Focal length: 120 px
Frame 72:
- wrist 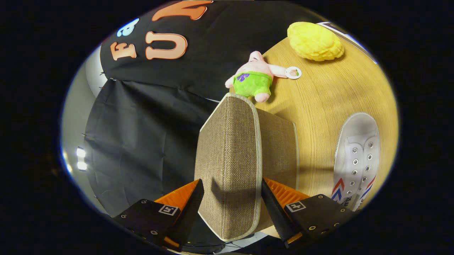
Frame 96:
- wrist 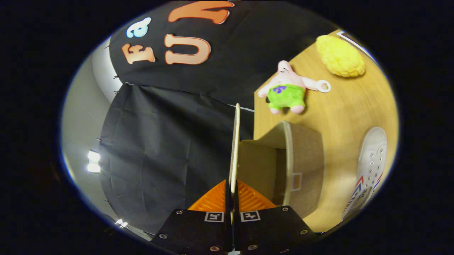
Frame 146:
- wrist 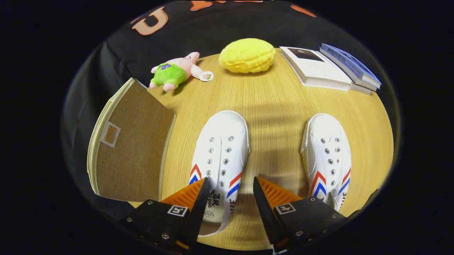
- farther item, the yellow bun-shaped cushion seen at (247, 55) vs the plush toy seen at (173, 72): the plush toy
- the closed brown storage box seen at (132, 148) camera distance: 16.6 cm
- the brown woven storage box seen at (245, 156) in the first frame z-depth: 13.6 cm
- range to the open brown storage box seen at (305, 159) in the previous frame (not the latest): 20.0 cm
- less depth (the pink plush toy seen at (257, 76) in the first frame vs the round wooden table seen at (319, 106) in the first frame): the round wooden table
